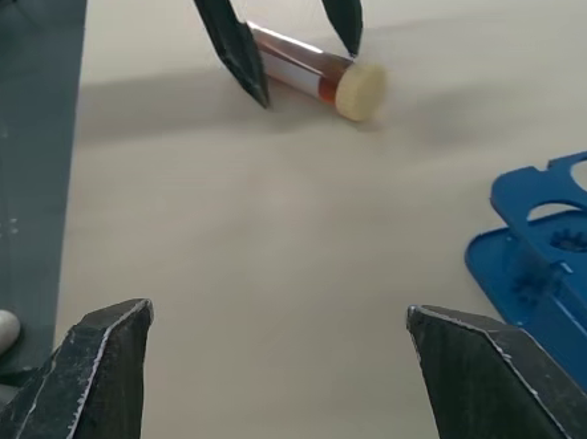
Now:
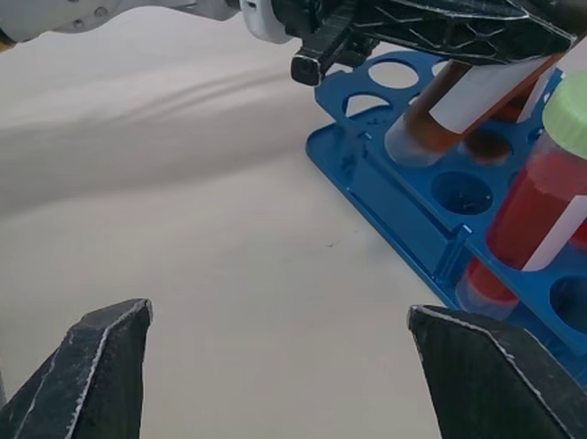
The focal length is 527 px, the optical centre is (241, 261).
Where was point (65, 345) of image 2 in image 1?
on the gripper
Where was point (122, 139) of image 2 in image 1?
[236, 212]
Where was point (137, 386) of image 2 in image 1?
on the gripper
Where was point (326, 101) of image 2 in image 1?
[502, 202]
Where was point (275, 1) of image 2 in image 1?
moved
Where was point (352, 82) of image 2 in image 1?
[547, 185]
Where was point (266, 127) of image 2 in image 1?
[414, 218]
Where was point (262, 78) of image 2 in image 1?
[416, 152]
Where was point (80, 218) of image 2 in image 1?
[170, 306]
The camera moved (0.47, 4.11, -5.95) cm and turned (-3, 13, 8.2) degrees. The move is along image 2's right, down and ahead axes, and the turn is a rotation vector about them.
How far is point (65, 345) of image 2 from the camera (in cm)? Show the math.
Same point in image 1: it moves with the camera, so can't triangulate
Depth by eye ≈ 7.4 cm
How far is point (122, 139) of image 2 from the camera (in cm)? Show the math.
Same point in image 1: (236, 212)
Lens distortion: small
Corrected for the turn = (236, 212) rotated by (3, -13, -8.2) degrees = (105, 192)
Parallax in y = 192 - 139 = 53 px
Pixels from centre = 192 - 261 = -69 px
Depth = (focal length × move down - pixels from centre × move ahead) / parallax = (527 × 4.11 - (-69) × (-5.95)) / 53 = (2165.97 - 410.55) / 53 = 1755.42 / 53 = 33.1 cm
